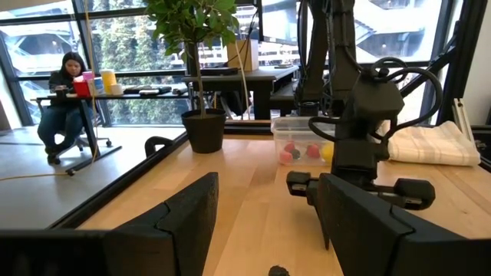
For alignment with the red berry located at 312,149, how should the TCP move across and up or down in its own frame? right: 12.7 centimeters and down: 14.4 centimeters
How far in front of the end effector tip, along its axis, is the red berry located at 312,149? 39.8 centimeters
